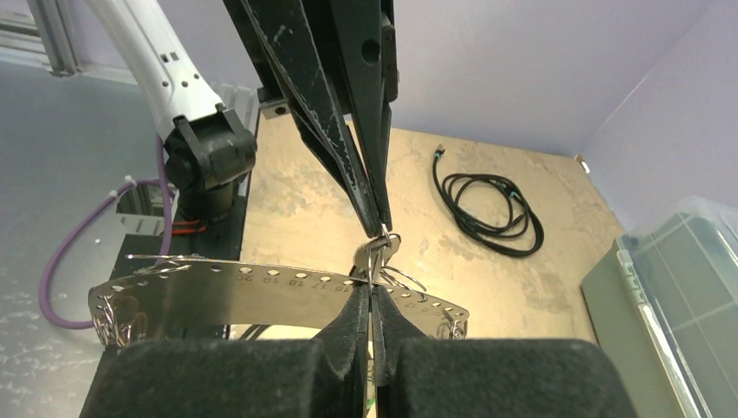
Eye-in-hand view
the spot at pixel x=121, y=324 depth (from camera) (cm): 14.9
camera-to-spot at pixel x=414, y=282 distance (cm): 51.4
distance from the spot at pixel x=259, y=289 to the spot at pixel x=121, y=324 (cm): 5.6
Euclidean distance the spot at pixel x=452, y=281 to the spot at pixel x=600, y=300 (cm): 21.7
